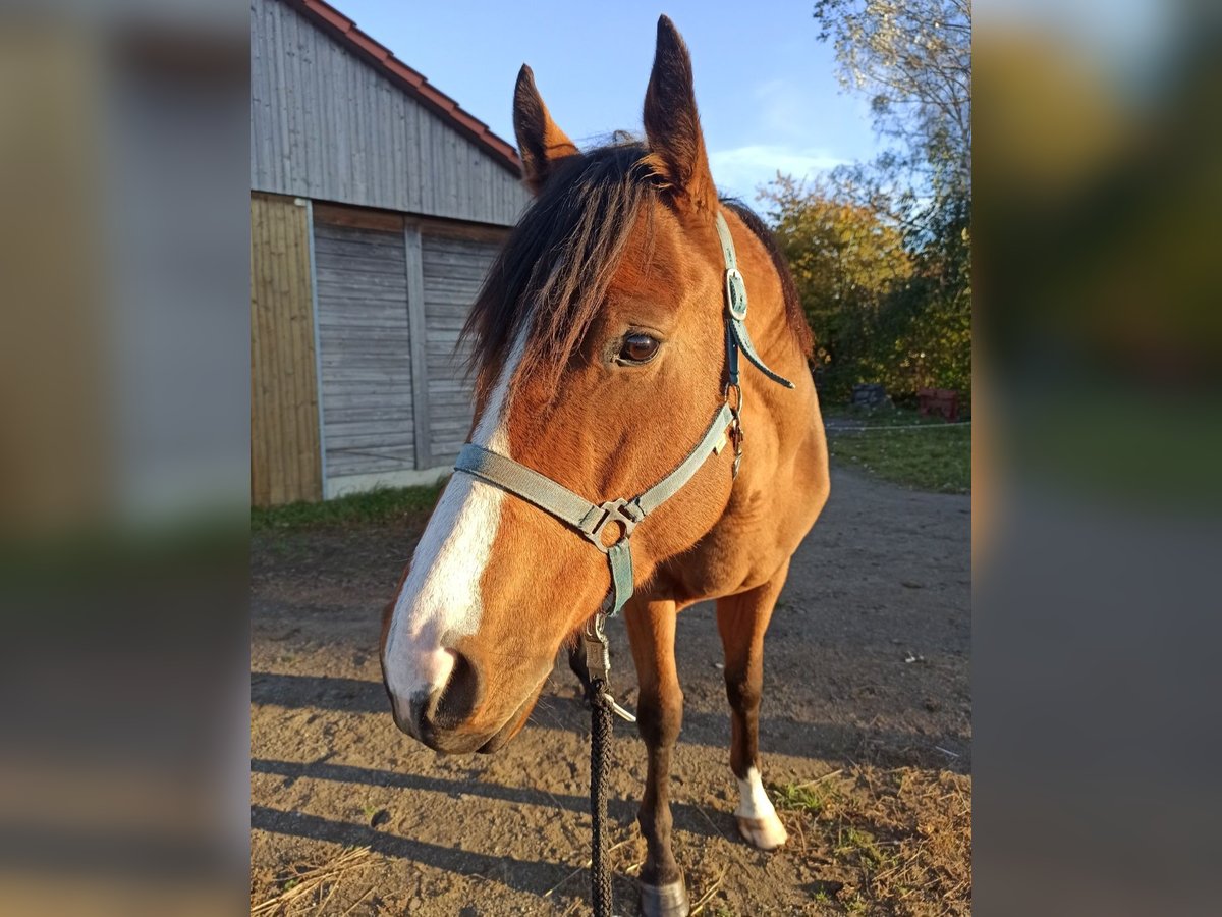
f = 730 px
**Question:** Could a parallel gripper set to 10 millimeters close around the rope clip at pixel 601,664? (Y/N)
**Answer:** N

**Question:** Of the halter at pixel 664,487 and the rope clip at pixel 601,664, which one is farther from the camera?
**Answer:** The rope clip

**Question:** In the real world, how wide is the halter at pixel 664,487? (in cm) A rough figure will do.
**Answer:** 21 centimeters

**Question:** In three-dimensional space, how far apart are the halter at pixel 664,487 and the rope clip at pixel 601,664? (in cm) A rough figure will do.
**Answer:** 21 centimeters

